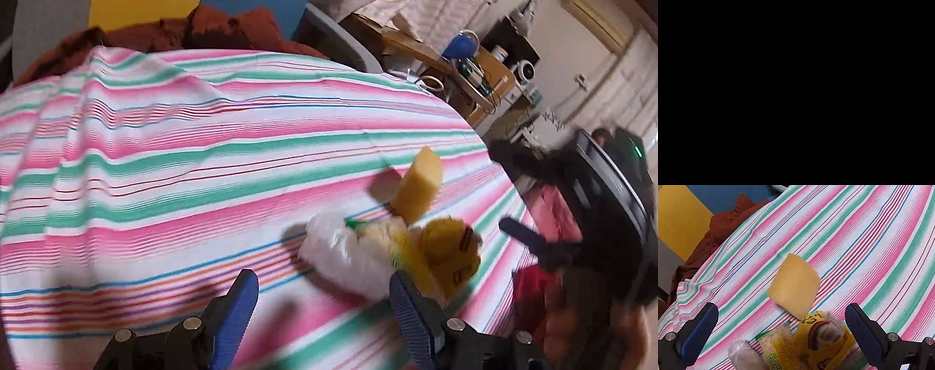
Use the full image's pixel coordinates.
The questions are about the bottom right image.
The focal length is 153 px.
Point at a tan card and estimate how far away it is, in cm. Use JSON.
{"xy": [794, 286], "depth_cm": 17.6}
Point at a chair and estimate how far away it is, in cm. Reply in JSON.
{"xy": [695, 191], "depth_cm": 71.5}
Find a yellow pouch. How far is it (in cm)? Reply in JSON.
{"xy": [821, 343], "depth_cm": 12.4}
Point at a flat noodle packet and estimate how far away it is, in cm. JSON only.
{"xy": [782, 355], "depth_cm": 16.1}
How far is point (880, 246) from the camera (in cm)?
18.8
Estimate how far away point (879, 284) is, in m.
0.164
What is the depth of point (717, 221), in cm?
43.7
